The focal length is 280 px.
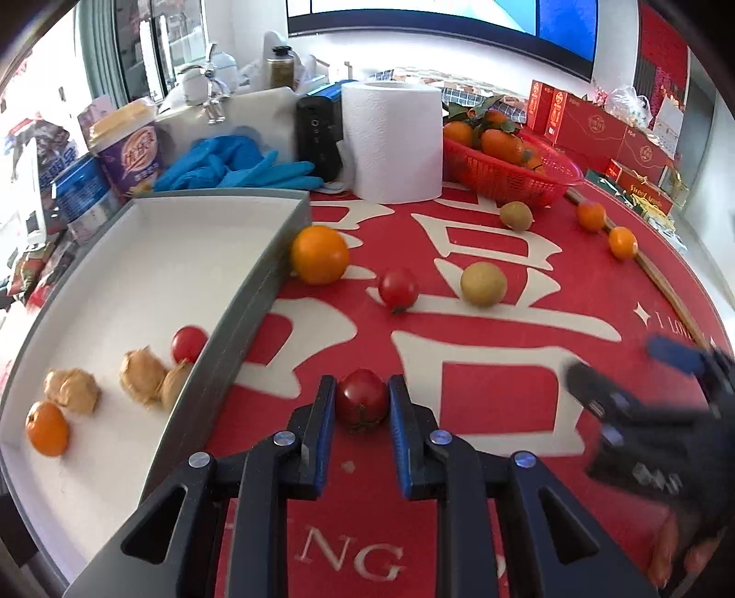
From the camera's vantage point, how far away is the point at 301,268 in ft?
0.496

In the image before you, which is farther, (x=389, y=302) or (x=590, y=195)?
(x=590, y=195)

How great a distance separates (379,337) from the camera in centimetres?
14.7

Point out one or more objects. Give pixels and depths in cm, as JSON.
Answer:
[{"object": "cherry tomato", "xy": [360, 396], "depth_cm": 10.7}, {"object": "grey-walled tray", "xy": [257, 294], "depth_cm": 13.5}]

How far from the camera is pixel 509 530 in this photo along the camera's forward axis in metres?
0.048

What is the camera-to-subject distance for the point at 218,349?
0.110 meters

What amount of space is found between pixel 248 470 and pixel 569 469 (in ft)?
0.469

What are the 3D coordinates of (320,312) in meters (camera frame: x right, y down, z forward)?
(-0.022, -0.001, 0.158)

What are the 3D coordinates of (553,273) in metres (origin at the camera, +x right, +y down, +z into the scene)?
(0.145, -0.030, 0.176)

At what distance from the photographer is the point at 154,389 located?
10.6 cm

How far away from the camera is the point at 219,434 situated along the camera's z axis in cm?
11.4

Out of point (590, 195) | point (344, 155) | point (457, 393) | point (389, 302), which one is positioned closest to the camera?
point (457, 393)

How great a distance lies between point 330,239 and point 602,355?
0.188 m

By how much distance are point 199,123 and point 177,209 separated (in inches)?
3.58

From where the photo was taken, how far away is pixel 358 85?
0.535 feet

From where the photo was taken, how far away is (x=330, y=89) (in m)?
0.210

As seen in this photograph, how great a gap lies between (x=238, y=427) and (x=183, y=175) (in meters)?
0.229

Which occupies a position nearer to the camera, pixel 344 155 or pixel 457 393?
pixel 457 393
